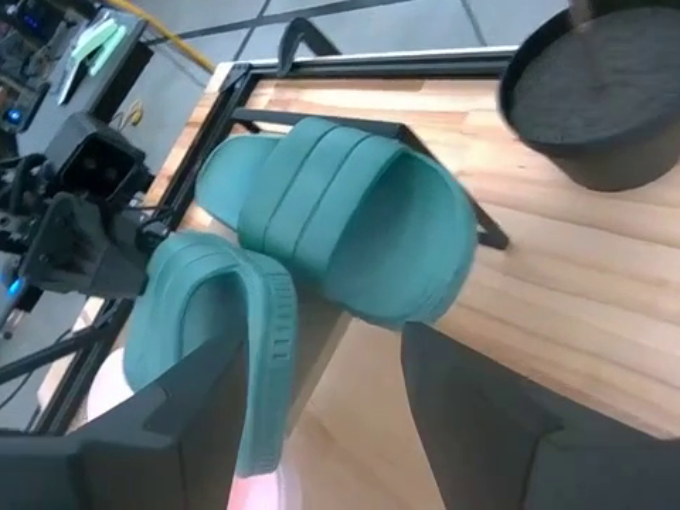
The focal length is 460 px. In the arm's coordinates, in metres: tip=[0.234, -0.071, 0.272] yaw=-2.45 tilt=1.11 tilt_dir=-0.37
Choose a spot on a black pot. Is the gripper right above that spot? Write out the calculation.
Black pot: at (609, 92)
Spot straight below the gripper: (620, 459)
Gap right in the picture ≈ 0.076 m, after correcting for the viewing angle (in raw pixels, the point is left of the landing spot)
Gap up in the picture ≈ 0.207 m
Picture right, in the arm's axes = (cos(yaw), sin(yaw)) = (cos(-2.45), sin(-2.45)) = (-0.770, -0.638)
Picture up, in the arm's axes = (-sin(yaw), cos(yaw)) = (0.638, -0.770)
Move = gap right × picture right + gap up × picture up = 0.076 × (-0.770, -0.638) + 0.207 × (0.638, -0.770) = (0.074, -0.208) m
Target = tip + move = (0.234, -0.071) + (0.074, -0.208) = (0.308, -0.279) m
Length of the move = √(0.074² + (-0.208)²) = 0.221 m
Lined up (within 0.02 m)? 0.221 ≥ 0.02, so no
